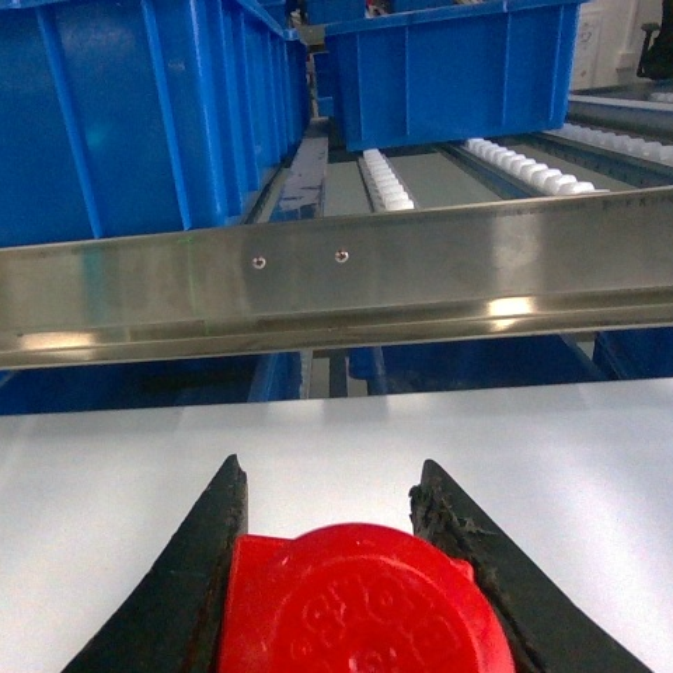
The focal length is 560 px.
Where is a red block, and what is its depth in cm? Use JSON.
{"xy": [359, 604], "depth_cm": 6.3}
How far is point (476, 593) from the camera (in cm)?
6.9
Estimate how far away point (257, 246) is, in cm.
37.9
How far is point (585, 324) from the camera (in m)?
0.39
